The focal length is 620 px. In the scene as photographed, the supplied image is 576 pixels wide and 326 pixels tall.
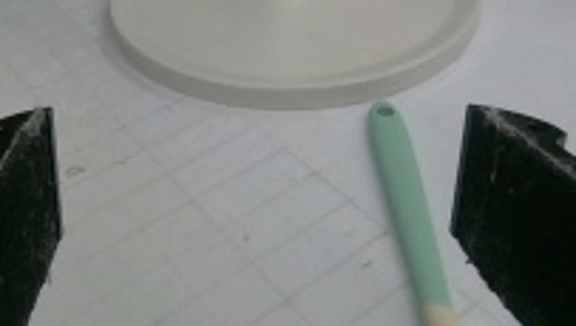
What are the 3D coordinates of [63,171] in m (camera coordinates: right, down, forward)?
(-0.097, 0.004, 0.256)

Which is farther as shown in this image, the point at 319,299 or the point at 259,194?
the point at 259,194

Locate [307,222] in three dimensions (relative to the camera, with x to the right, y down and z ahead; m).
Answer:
(0.006, 0.022, 0.236)

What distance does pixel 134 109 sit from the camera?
0.286 meters

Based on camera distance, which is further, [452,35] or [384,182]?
[452,35]

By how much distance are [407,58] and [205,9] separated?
0.111 meters

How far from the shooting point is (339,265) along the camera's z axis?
222mm

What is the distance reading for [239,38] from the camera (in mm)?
309

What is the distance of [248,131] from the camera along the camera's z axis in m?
0.273

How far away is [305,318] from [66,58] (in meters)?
0.199

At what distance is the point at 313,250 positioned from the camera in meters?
0.226

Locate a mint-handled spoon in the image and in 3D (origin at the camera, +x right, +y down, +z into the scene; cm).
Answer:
(421, 265), at (4.3, 3.4, 21.8)

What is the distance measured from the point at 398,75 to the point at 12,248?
0.232m

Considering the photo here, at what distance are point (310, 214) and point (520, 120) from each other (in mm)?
147

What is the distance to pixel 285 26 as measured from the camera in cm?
31.7

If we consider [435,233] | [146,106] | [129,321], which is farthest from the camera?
[146,106]

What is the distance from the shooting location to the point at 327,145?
0.267 meters

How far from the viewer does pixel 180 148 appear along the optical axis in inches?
10.44
